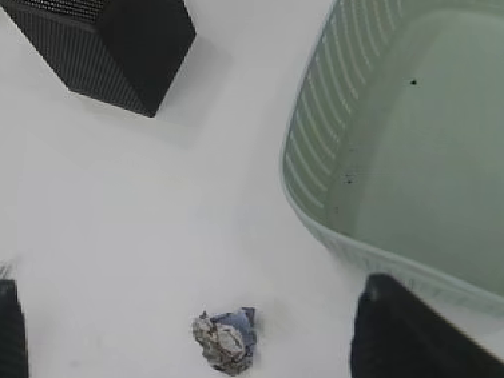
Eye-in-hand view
Q: Which way do we move the small paper scrap to line it up with the gripper, right or left in the photo?
A: left
Q: Which vertical image direction gets the gripper out of the way of the small paper scrap?
A: up
Q: If the robot picked up the basket at (448, 160), which way would it have to carry it in the image to reach the small paper scrap, down or up?
A: down
Q: Is the gripper to the right or left of the basket at (448, 160) in the image?
A: left
